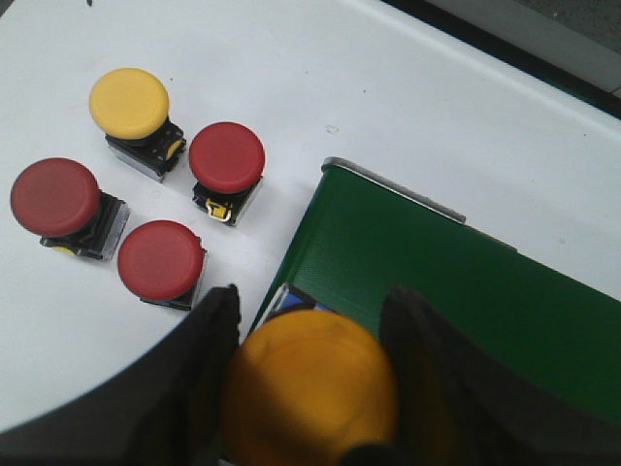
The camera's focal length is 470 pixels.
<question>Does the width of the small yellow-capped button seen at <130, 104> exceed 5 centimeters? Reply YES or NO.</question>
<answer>NO</answer>
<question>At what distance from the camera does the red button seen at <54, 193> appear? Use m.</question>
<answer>The camera is 0.222 meters from the red button seen at <54, 193>.</answer>
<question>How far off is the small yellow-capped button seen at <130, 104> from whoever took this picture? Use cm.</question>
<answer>Roughly 23.9 centimeters.</answer>
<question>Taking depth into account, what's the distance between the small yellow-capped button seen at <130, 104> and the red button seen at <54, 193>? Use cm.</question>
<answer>approx 5.6 centimeters</answer>
